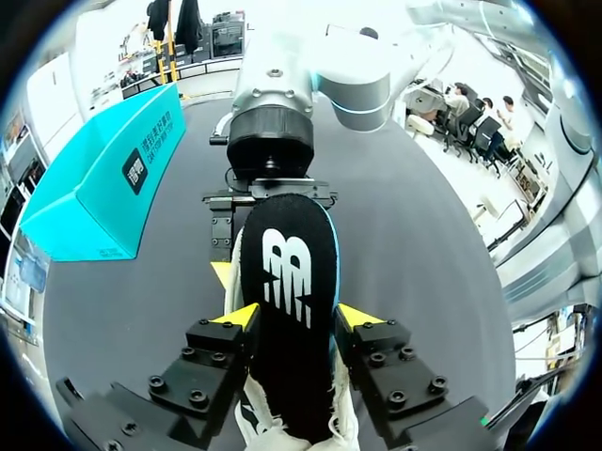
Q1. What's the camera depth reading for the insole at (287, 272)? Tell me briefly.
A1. I'd say 0.113 meters.

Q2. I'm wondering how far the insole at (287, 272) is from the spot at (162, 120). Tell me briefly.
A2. Close to 0.384 meters.

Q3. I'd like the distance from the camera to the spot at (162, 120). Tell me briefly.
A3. Roughly 0.272 meters.

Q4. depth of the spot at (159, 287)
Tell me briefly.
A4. Its depth is about 0.198 meters.

